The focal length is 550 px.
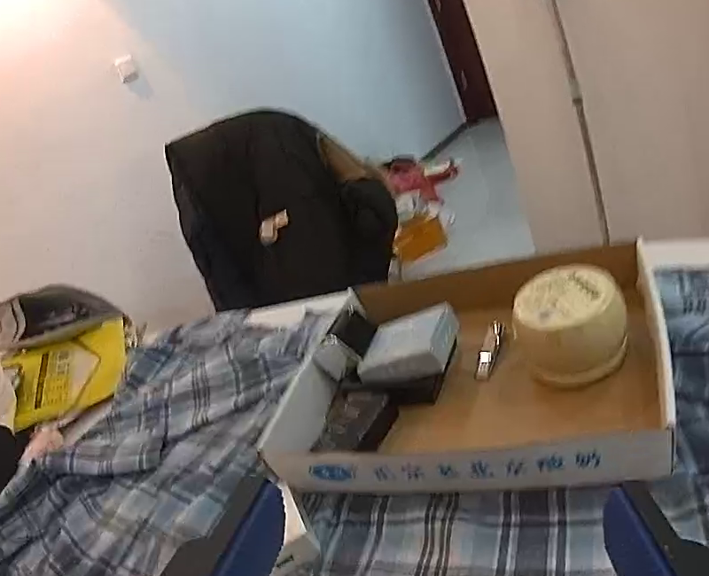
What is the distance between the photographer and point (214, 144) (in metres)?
1.540

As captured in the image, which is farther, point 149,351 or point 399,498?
point 149,351

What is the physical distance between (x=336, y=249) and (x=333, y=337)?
1186mm

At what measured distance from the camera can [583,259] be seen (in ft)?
1.232

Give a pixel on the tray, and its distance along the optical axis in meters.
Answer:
(485, 466), 0.262 meters

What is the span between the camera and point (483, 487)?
0.272 meters

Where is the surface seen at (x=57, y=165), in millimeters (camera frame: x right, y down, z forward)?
(-1074, -455, 1712)

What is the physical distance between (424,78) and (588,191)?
8.920ft

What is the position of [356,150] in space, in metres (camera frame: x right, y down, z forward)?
(-0.001, -0.820, 3.181)

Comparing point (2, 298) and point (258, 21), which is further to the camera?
point (258, 21)

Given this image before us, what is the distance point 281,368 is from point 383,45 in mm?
3495

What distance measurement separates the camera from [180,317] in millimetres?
2139

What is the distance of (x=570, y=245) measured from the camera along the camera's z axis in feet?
5.508

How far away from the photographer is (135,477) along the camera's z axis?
1.411ft

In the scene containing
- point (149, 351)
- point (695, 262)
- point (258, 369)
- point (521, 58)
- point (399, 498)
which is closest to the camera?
point (399, 498)

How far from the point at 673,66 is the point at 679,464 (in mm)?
1416

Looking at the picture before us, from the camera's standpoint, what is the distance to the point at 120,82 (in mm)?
1930

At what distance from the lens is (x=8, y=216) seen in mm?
1556
